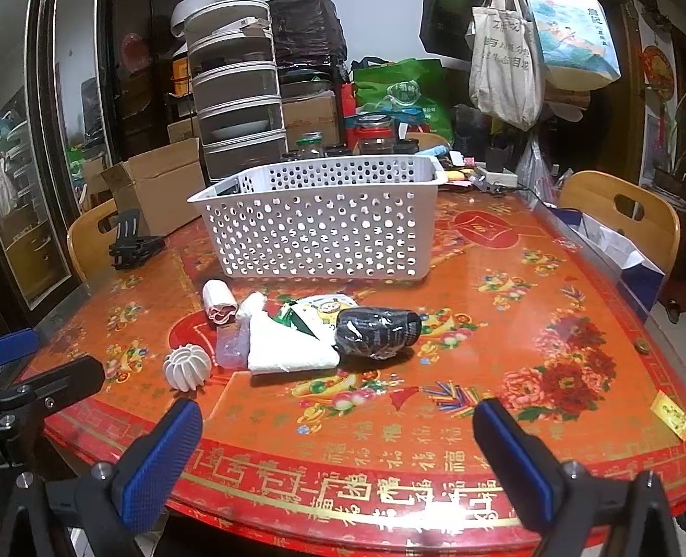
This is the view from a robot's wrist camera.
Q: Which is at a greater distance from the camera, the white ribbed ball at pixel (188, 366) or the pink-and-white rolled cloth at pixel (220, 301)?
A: The pink-and-white rolled cloth.
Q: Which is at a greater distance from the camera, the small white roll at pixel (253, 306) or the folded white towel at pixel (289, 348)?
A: The small white roll.
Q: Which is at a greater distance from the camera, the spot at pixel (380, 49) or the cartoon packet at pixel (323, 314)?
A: The spot at pixel (380, 49).
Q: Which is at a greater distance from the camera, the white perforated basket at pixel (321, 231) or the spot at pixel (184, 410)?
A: The white perforated basket at pixel (321, 231).
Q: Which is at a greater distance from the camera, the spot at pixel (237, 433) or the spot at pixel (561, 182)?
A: The spot at pixel (561, 182).
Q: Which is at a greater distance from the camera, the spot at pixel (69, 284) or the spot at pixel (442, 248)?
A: The spot at pixel (69, 284).
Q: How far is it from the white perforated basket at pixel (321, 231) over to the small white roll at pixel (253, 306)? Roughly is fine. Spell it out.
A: One hundred six millimetres.
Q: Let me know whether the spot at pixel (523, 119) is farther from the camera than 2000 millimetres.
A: No.
